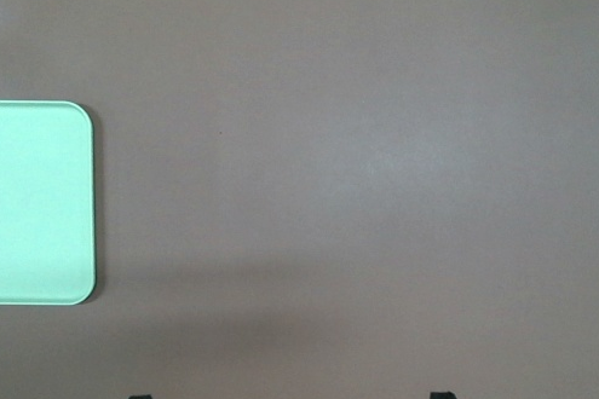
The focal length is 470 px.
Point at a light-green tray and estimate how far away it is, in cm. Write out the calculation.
Location: (12, 161)
Opposite edges: (14, 102), (14, 304)
Size in the image = 304 − 102 = 202 px
Actual size ≈ 26.5 cm
Depth = focal length × actual size / size in the image = 470 × 26.5 / 202 = 61.7 cm
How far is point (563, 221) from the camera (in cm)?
61.7
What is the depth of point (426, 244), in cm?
61.8
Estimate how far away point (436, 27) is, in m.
0.602
